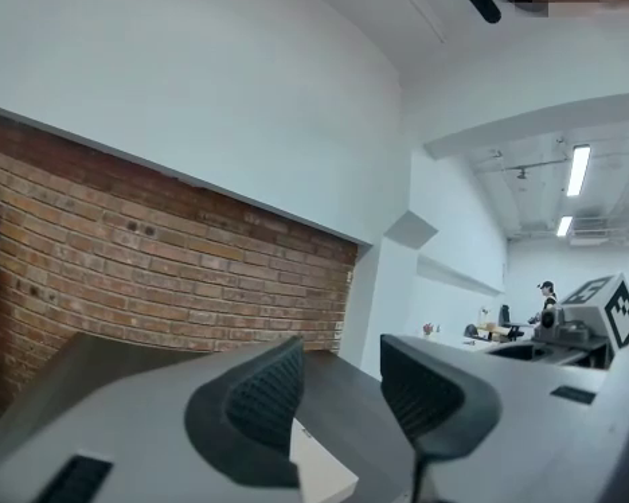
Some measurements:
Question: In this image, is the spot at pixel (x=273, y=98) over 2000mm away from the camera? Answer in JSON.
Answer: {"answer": false}

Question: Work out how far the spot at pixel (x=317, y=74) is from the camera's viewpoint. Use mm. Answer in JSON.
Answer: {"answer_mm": 908}

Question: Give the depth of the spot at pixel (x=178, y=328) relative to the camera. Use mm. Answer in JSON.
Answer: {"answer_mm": 755}

